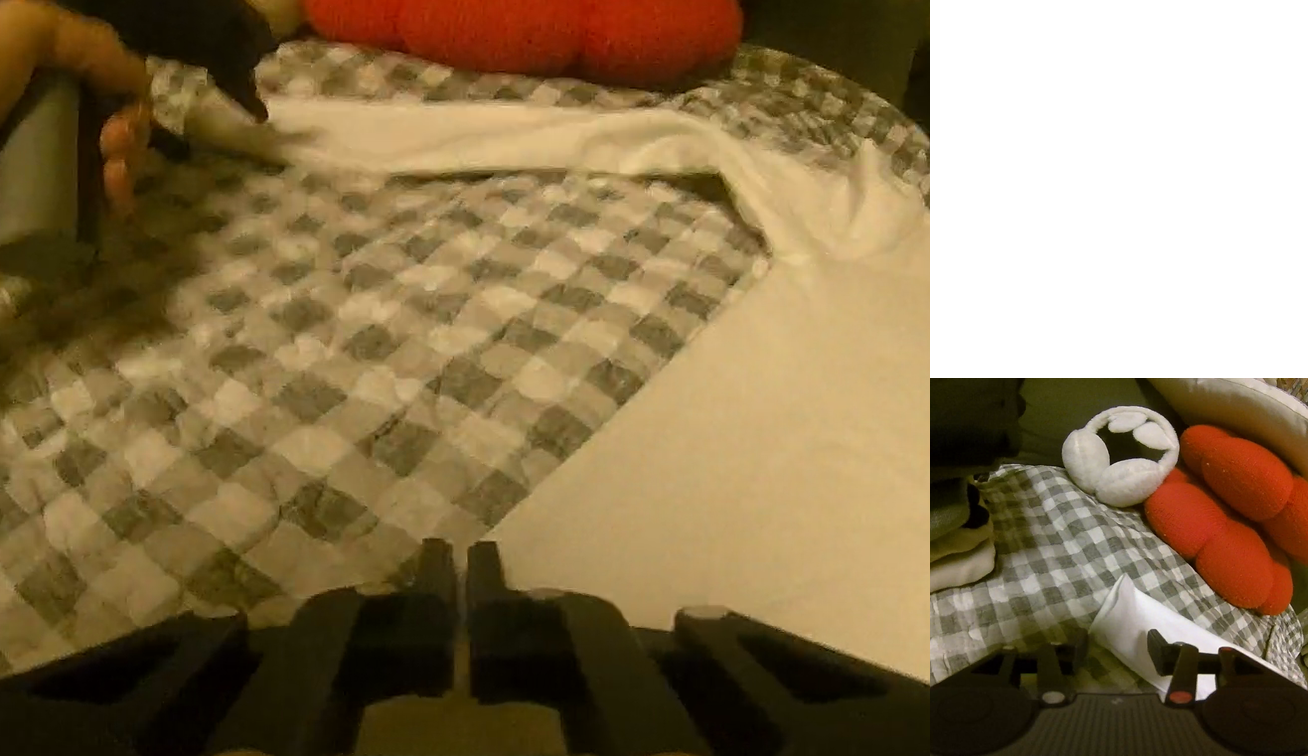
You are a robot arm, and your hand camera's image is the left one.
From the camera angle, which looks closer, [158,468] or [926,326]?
[158,468]

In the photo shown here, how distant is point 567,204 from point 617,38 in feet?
0.734

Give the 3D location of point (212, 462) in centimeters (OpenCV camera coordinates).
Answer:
(-6.8, 2.3, 19.2)

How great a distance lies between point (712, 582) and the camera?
171 mm

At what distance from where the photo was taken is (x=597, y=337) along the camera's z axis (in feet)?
0.794

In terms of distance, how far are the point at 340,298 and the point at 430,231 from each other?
2.34 inches

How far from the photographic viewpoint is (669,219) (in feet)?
1.031

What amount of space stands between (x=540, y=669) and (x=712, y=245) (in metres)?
0.248

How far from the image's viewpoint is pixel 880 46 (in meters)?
0.555

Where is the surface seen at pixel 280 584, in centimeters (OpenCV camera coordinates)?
(-4.3, 4.8, 16.4)

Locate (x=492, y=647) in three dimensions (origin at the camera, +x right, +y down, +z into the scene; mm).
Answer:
(4, 36, 94)

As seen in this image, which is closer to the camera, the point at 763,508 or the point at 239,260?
the point at 763,508

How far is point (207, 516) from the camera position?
6.99 inches

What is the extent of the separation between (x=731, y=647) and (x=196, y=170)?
0.369 meters

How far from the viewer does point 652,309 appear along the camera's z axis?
0.842 feet

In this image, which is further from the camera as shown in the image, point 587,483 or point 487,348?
point 487,348

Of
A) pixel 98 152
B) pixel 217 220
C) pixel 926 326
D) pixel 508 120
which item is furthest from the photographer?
pixel 508 120

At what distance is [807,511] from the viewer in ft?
0.625

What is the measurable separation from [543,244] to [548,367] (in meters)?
0.079

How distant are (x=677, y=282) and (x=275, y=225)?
17.7 centimetres

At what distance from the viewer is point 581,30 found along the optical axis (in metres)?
0.466

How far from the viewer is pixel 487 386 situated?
220mm

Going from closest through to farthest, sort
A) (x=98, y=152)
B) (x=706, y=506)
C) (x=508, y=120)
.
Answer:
(x=706, y=506)
(x=98, y=152)
(x=508, y=120)
